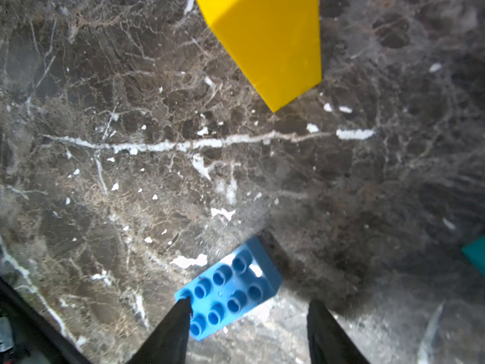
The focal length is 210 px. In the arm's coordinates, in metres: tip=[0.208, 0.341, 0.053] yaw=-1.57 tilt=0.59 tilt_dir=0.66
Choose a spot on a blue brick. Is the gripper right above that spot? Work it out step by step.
Blue brick: at (242, 280)
Going straight down, the gripper lands at: (261, 288)
Gap right in the image ≈ -0.012 m
Gap up in the image ≈ 0.001 m
Image right, in the arm's axes = (cos(yaw), sin(yaw)) = (cos(-1.57), sin(-1.57)) = (0.001, -1.000)
Image up, in the arm's axes = (-sin(yaw), cos(yaw)) = (1.000, 0.001)
Move = gap right × image right + gap up × image up = -0.012 × (0.001, -1.000) + 0.001 × (1.000, 0.001) = (0.001, 0.012) m
Target = tip + move = (0.208, 0.341) + (0.001, 0.012) = (0.209, 0.353) m
Length of the move = √(0.001² + 0.012²) = 0.012 m
Lined up (within 0.02 m)? 0.012 < 0.02, so yes
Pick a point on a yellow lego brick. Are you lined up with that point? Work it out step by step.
Yellow lego brick: at (267, 32)
Going straight down, the gripper lands at: (261, 288)
Gap right in the image ≈ 0.015 m
Gap up in the image ≈ 0.098 m
Image right, in the arm's axes = (cos(yaw), sin(yaw)) = (cos(-1.57), sin(-1.57)) = (0.001, -1.000)
Image up, in the arm's axes = (-sin(yaw), cos(yaw)) = (1.000, 0.001)
Move = gap right × image right + gap up × image up = 0.015 × (0.001, -1.000) + 0.098 × (1.000, 0.001) = (0.098, -0.015) m
Target = tip + move = (0.208, 0.341) + (0.098, -0.015) = (0.306, 0.326) m
Length of the move = √(0.098² + (-0.015)²) = 0.099 m
Lined up (within 0.02 m)? 0.099 ≥ 0.02, so no
